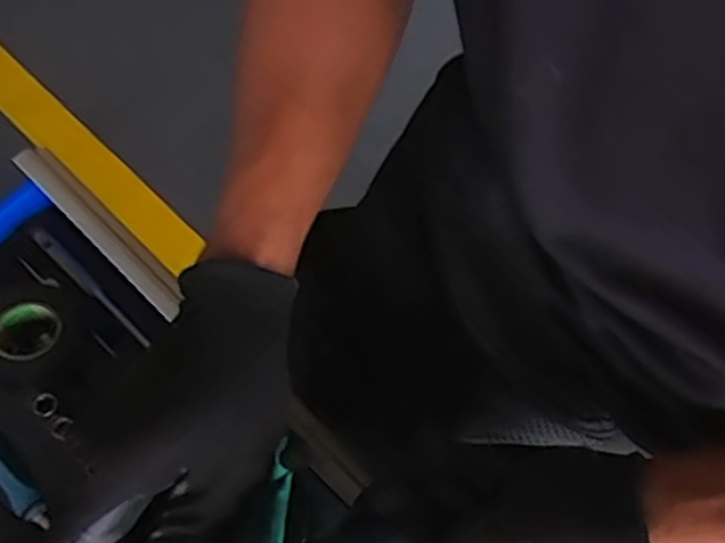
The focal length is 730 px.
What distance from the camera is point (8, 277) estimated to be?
1.521 feet

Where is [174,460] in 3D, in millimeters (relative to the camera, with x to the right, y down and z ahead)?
(-79, 83, 313)

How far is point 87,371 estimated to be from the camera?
448 mm

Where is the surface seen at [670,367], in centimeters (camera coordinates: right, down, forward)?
(13.5, 4.2, 30.4)

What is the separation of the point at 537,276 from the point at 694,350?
0.298 feet

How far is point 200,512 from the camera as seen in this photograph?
314mm

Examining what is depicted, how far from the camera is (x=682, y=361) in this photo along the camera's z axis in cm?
30.0

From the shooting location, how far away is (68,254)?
19.19 inches

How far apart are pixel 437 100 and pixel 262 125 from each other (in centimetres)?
11.2

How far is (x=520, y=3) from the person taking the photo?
0.279m

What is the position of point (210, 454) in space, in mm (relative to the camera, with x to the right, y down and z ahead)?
(-66, 83, 321)

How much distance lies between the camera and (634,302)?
305 millimetres

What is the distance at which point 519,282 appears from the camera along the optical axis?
0.367 meters

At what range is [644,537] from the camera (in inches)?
10.48
